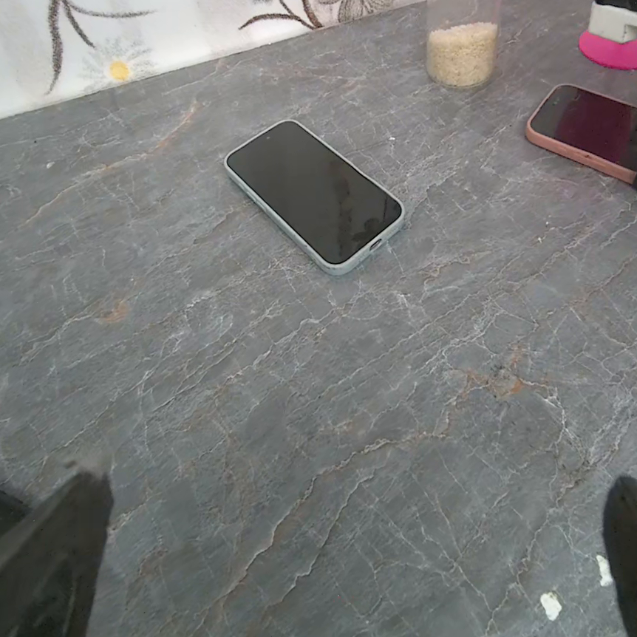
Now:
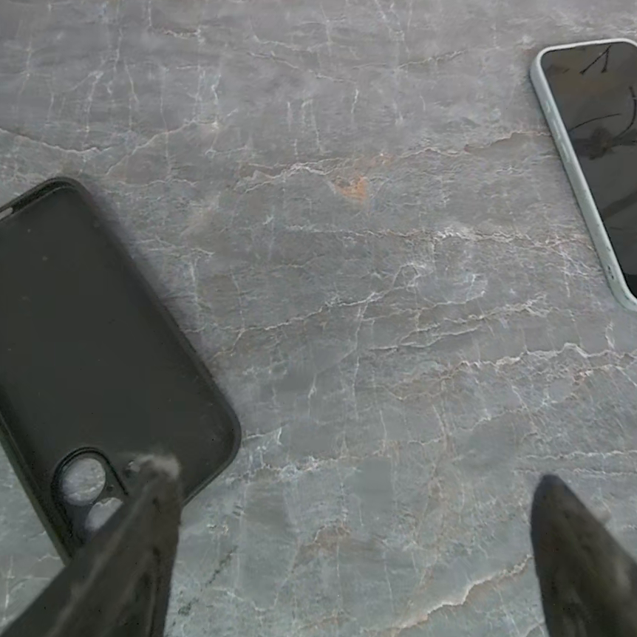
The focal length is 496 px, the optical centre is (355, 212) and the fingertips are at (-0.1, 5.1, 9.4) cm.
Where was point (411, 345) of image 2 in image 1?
[185, 389]
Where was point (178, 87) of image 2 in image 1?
out of view
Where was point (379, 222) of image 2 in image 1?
[140, 323]
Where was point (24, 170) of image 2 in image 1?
out of view
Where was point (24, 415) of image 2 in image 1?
out of view
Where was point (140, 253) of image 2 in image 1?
out of view
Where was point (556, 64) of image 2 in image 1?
[233, 159]
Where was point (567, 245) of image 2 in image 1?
[285, 261]
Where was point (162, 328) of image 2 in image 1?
out of view
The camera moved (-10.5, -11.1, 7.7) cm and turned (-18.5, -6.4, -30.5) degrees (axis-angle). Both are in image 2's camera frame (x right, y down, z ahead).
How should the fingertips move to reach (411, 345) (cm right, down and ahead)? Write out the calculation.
Same point in image 1: (185, 389)
Lens distortion: small
Corrected for the turn = (185, 389) rotated by (18.5, 6.4, 30.5) degrees = (226, 138)
Parallax in y = 138 - 345 = -207 px
Pixels from centre = 138 - 212 = -74 px
Depth = (focal length * move down - pixels from centre * move ahead) / parallax = (496 * (-11.1) - (-74) * 7.7) / (-207) = (-5505.6 - (-569.8)) / (-207) = -4935.8 / (-207) = 23.8 cm
Right of the camera ≈ 2.7 cm
Down from the camera ≈ 6.0 cm
From the fingertips = (right, down, depth) - fingertips = (2.7, 6.0, 23.8) - (-0.1, 5.1, 9.4) = (2.8, 0.9, 14.4) cm
Between the fingers? no
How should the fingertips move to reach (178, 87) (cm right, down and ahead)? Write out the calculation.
Same point in image 1: out of view, so can't triangulate
Depth by eye ≈ 27.2 cm
Right of the camera ≈ -9.7 cm
Down from the camera ≈ -6.4 cm
From the fingertips = (right, down, depth) - fingertips = (-9.7, -6.4, 27.2) - (-0.1, 5.1, 9.4) = (-9.6, -11.5, 17.8) cm
Between the fingers? no
